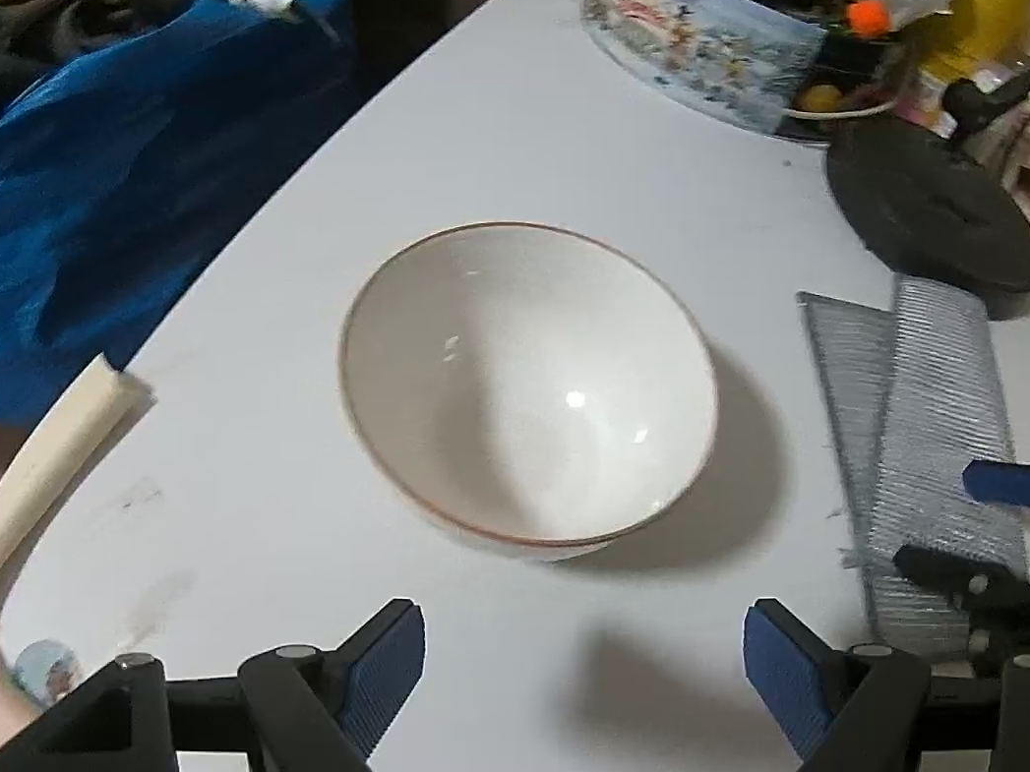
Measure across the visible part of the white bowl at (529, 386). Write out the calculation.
Physical span ≈ 10.5 cm
Edges: (414, 503), (640, 267)
Span in pixels = √((640 − 414)² + (503 − 267)²) = 327 px
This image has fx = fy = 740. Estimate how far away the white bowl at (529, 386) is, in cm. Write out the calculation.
Depth = focal length × physical span / span in pixels = 740 × 10.5 / 327 = 23.8 cm
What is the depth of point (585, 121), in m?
0.387
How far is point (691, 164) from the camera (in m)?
0.389
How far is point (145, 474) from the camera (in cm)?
22.3
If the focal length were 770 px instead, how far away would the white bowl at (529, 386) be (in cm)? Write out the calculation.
Depth = focal length × physical span / span in pixels = 770 × 10.5 / 327 = 24.7 cm
